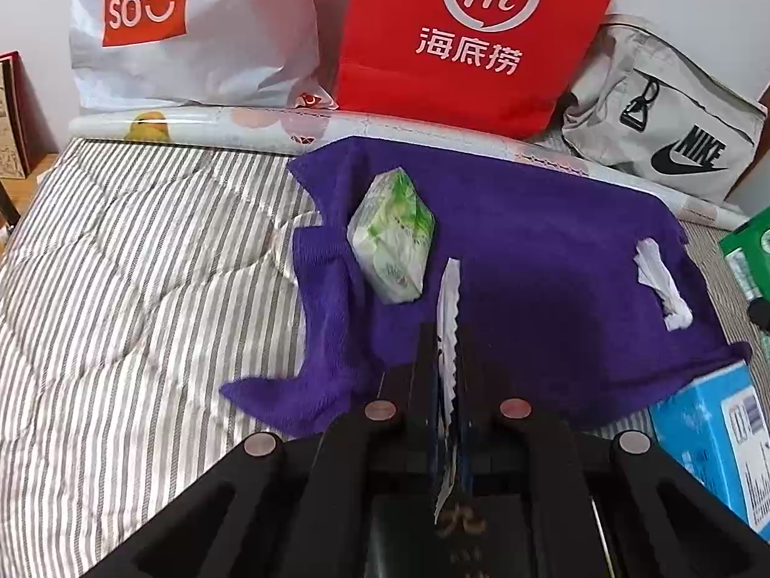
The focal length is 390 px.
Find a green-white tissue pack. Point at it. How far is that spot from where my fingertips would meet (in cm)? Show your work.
Where the fingertips would meet: pixel (442, 334), depth ≈ 13.1 cm
Green-white tissue pack: pixel (395, 240), depth ≈ 21.8 cm
Ahead = object depth - fingertip depth = 21.8 - 13.1 = 8.7 cm
Right of the fingertips ≈ -2.7 cm
Down from the fingertips ≈ -3.1 cm
Distance = sqrt(ahead^2 + right^2 + down^2) = sqrt(8.7^2 + (-2.7)^2 + (-3.1)^2) = 9.6 cm
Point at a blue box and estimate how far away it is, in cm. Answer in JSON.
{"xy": [722, 440], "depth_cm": 18.1}
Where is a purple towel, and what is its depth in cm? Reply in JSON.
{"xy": [531, 252], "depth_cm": 30.9}
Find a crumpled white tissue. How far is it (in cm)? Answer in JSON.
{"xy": [659, 283], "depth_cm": 30.9}
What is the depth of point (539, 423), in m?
0.067
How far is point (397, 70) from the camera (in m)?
0.332
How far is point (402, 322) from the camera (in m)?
0.231
